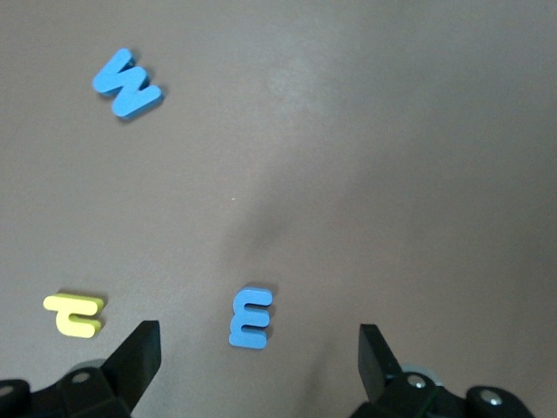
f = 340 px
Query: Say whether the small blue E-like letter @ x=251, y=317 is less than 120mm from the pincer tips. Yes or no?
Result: yes
